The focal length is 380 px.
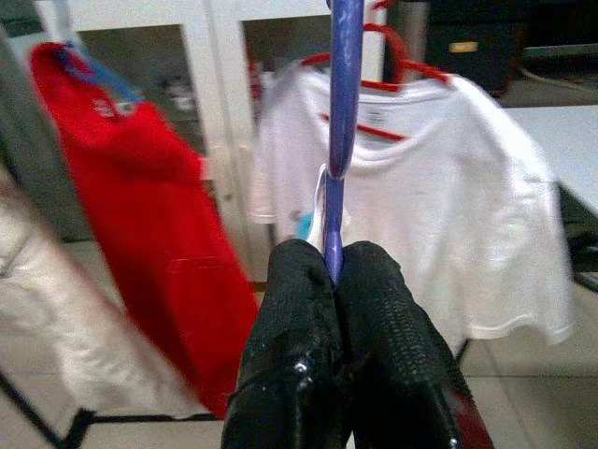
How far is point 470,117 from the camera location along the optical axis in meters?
0.370

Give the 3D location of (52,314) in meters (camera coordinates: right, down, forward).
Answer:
(-0.252, 0.095, 0.382)

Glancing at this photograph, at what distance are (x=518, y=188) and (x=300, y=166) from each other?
0.832 ft

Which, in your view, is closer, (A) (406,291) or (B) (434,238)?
(A) (406,291)

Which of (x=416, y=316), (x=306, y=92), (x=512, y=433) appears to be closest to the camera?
(x=416, y=316)

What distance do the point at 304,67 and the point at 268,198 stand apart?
18.9cm

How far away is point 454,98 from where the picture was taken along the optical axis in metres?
0.377

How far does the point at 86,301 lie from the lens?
41.3cm

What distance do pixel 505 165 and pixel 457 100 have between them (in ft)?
0.259

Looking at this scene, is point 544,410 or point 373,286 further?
point 544,410

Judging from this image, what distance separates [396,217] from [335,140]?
392mm

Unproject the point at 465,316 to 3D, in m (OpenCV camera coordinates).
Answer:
(0.218, 0.125, 0.496)

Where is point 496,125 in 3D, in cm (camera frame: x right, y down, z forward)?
(18.6, -9.1, 35.6)

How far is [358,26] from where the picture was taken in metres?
0.071

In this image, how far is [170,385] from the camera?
0.504 meters

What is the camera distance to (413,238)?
460 millimetres

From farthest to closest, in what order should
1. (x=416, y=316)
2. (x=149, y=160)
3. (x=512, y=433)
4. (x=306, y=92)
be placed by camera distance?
(x=512, y=433) > (x=306, y=92) > (x=149, y=160) > (x=416, y=316)

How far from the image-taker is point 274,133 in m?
0.500

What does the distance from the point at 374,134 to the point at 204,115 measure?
59.5cm

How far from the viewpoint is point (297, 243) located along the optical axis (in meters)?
0.092

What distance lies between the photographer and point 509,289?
1.382ft

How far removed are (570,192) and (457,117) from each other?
0.141 metres

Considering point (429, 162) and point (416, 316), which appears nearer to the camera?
point (416, 316)
